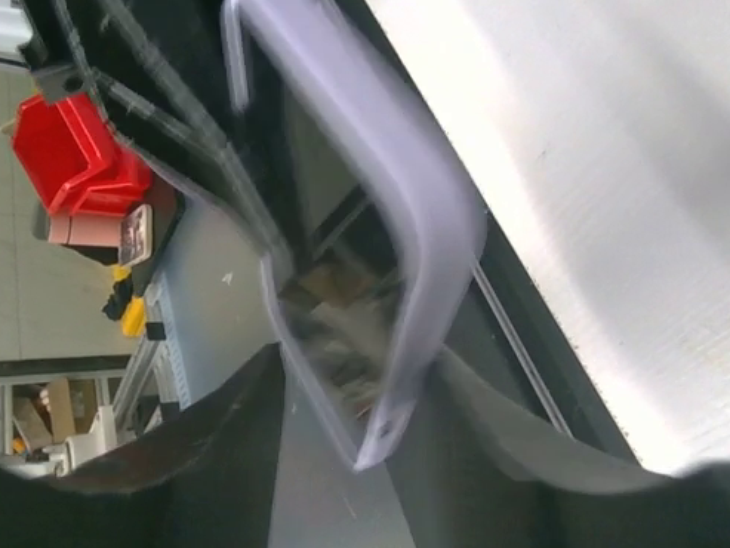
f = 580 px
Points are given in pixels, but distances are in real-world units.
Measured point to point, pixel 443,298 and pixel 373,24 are 37.6 centimeters apart.
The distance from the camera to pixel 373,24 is 42.6 centimeters.
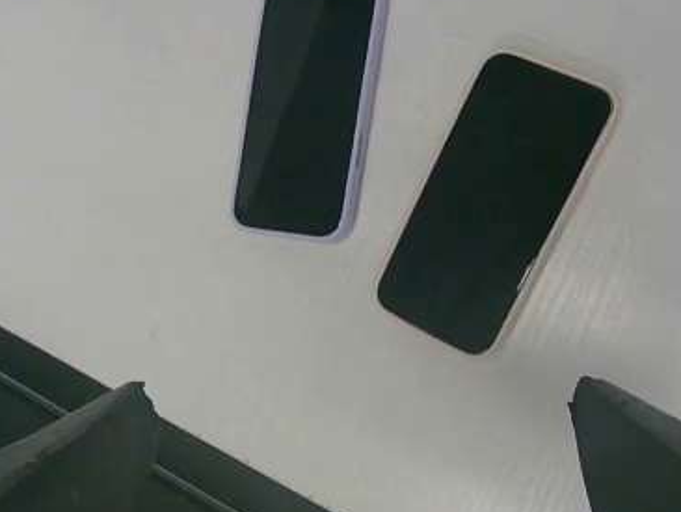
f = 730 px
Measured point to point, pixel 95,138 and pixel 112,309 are 11.2 centimeters apart.
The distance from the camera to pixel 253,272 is 42.9 centimeters.
